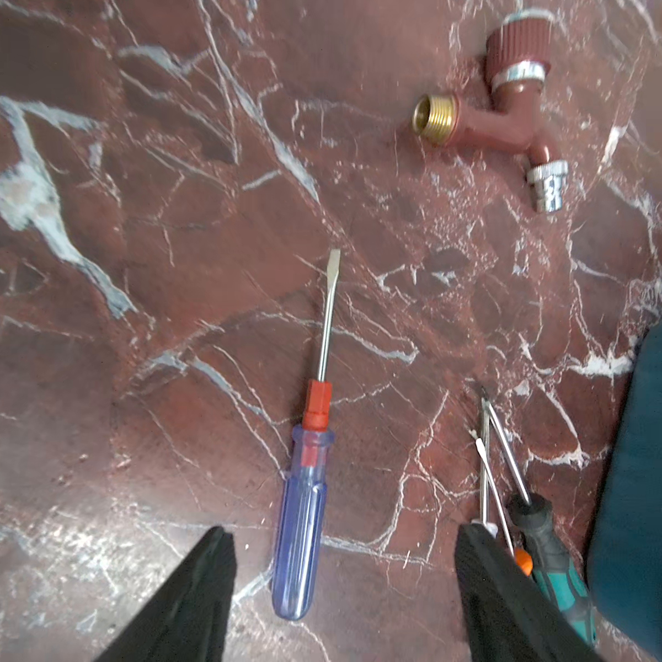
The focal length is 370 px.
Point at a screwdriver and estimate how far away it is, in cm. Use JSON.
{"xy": [307, 488], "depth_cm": 17.5}
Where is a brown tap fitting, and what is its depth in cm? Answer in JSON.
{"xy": [509, 129], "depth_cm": 22.2}
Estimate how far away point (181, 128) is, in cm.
17.2
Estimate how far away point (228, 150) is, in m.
0.180
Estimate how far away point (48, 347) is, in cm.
15.1
